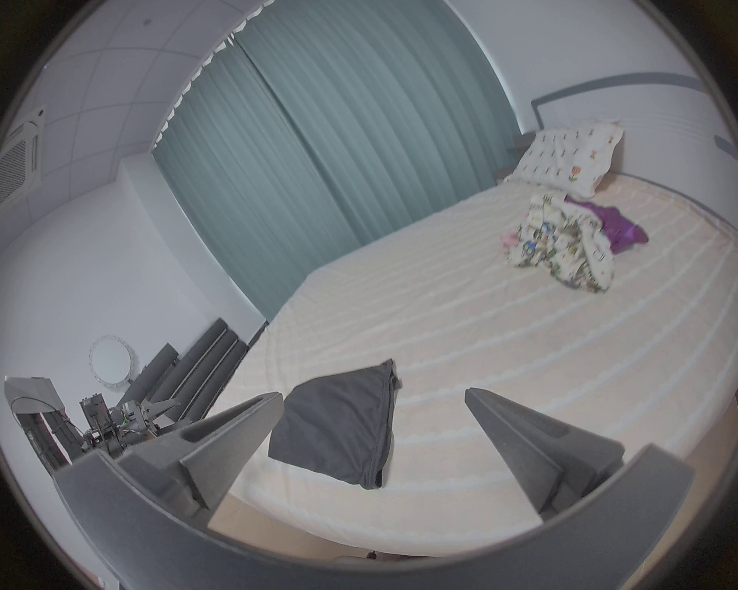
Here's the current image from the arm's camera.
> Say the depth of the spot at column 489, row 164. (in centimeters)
124.6
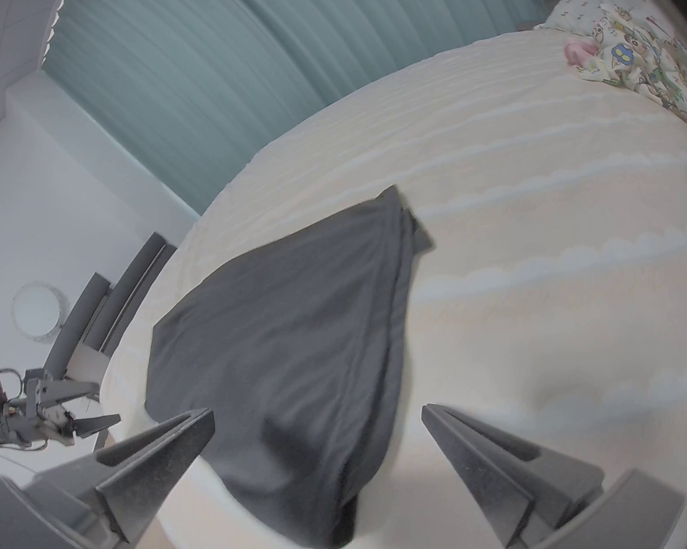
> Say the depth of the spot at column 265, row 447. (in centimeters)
9.7
